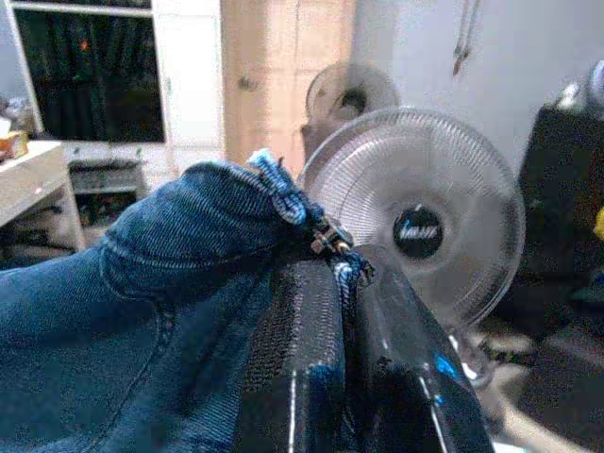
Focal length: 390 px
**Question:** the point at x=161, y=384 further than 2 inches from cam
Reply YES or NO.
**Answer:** YES

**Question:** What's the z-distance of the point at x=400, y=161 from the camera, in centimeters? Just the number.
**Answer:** 55.4

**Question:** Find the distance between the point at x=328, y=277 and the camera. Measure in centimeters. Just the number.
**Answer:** 7.3

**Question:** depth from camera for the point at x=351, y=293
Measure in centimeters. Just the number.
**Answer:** 7.8

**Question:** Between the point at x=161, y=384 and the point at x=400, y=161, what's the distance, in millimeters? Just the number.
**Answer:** 499

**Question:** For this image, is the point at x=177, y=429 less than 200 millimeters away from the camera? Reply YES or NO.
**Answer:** YES

